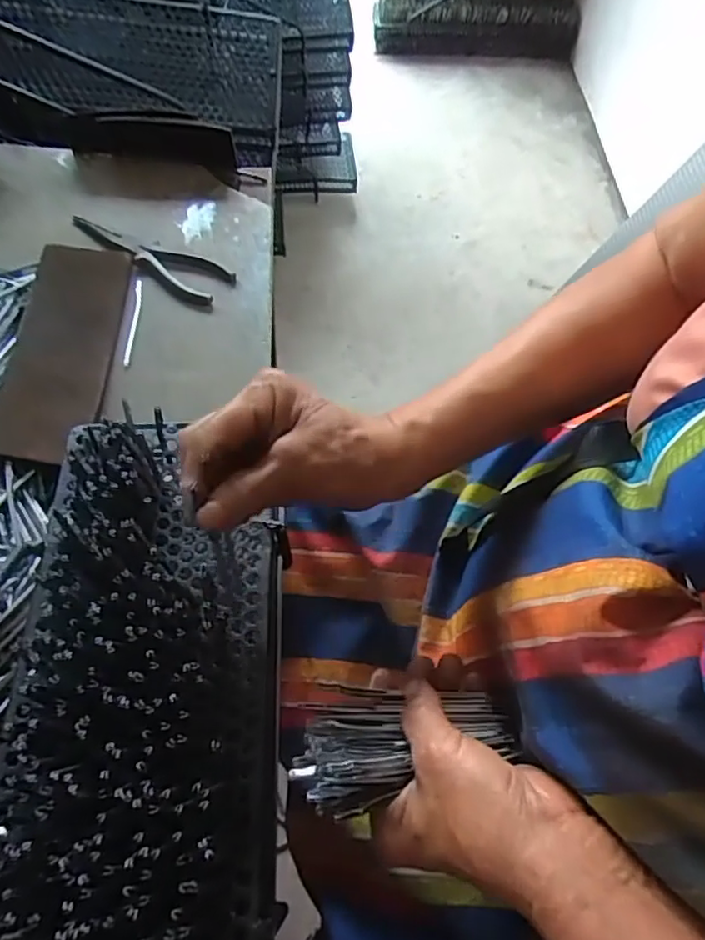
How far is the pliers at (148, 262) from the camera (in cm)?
62.8
